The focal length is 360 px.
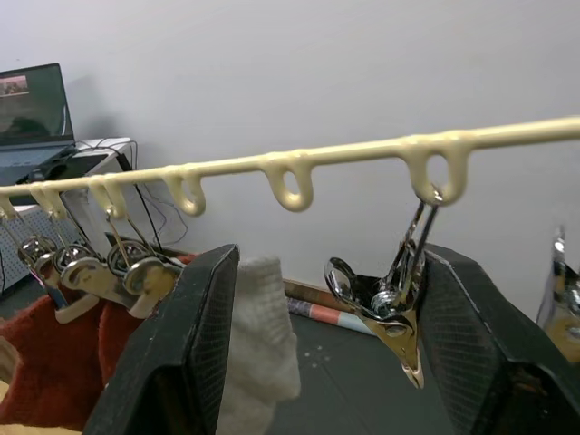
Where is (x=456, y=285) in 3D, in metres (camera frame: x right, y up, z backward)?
(0.035, -0.015, -0.075)

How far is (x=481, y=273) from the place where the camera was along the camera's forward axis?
7.7 cm

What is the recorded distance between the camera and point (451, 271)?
0.256 ft

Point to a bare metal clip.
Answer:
(391, 294)

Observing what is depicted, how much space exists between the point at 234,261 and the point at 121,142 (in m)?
1.02

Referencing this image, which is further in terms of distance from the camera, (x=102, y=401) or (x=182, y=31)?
(x=182, y=31)

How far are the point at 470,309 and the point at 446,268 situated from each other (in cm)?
1.3

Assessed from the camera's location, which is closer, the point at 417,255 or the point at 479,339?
the point at 479,339

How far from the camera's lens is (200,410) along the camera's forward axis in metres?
0.07

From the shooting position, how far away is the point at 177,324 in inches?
2.59

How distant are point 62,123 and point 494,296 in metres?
1.19

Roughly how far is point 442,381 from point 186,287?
60 mm

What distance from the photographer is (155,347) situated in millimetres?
62

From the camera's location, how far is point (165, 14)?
2.720 feet

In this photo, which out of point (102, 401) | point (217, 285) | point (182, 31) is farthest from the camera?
point (182, 31)

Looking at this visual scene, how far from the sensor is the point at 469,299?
0.228 feet

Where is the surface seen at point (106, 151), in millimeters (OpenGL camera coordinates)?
(-496, 171, -949)

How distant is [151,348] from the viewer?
0.202 feet
